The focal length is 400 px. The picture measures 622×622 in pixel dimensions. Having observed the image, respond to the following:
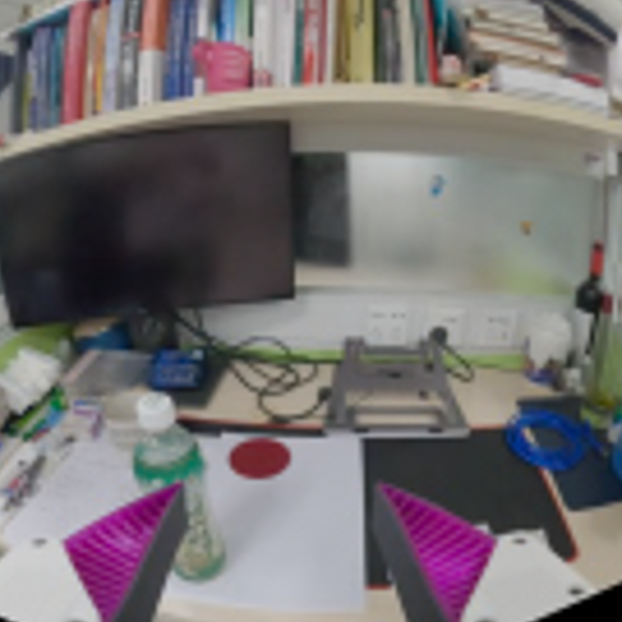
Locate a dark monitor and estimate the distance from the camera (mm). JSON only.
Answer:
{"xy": [149, 223], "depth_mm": 634}

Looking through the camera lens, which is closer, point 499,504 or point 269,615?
point 269,615

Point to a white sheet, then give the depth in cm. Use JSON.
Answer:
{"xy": [287, 532], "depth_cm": 41.5}

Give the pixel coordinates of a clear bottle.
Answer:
(200, 545)

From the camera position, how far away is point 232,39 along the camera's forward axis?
48.1cm

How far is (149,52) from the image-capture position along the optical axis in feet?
1.627

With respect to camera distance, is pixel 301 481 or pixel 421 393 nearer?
pixel 301 481

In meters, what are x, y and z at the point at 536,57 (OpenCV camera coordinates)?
(0.316, -0.345, 0.393)

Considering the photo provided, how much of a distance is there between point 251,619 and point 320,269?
2.069ft

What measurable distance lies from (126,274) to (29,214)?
21.6cm

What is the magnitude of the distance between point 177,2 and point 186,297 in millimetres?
533

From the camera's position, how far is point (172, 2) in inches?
19.23

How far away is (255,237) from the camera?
0.687 metres

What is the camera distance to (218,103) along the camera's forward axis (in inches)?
18.30

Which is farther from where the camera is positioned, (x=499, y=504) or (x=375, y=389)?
(x=375, y=389)

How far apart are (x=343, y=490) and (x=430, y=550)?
0.412 m

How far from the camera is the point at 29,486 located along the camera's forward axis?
0.434 metres

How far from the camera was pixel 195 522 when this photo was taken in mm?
308

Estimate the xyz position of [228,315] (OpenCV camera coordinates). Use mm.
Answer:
(-169, 8, 816)

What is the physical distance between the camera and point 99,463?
0.507 meters
